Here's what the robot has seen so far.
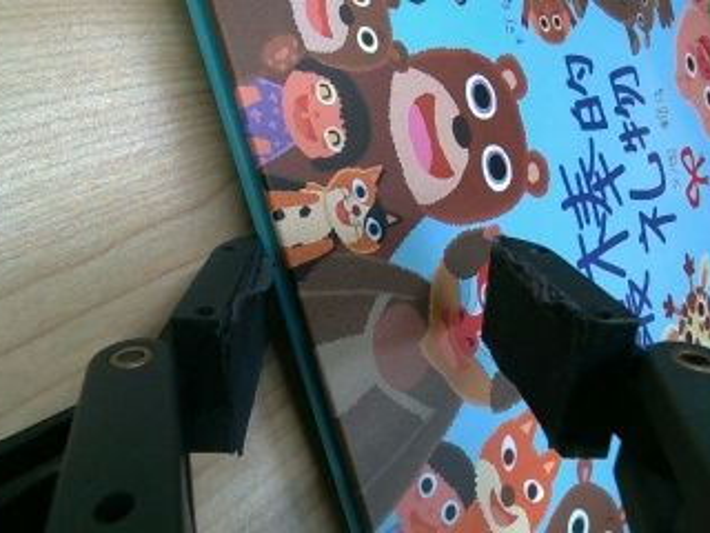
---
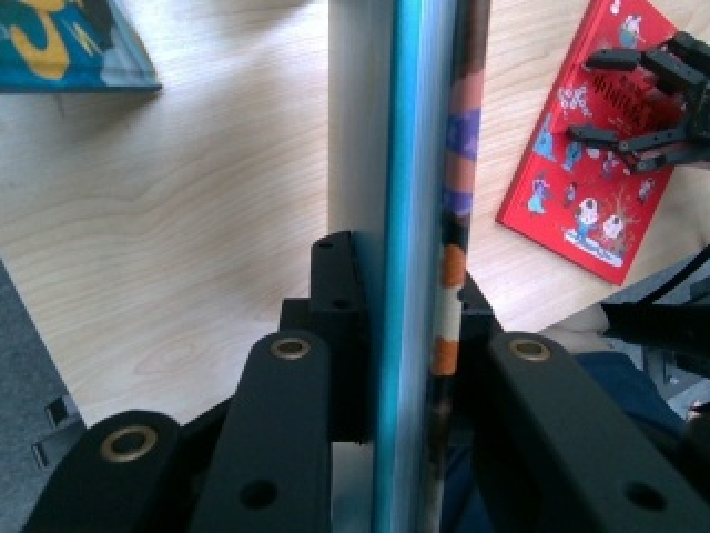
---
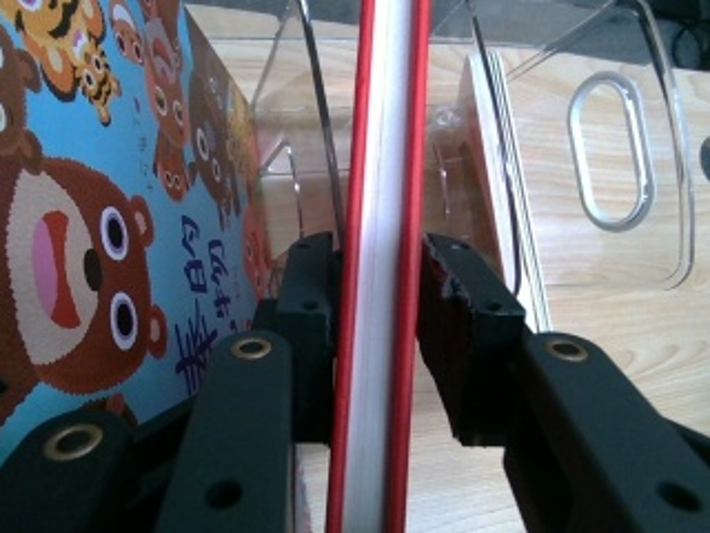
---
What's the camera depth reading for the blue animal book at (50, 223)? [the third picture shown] about 7.8 cm
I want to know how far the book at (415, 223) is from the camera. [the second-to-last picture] about 6.8 cm
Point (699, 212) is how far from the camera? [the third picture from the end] about 19.7 cm
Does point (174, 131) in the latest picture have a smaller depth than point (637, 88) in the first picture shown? yes
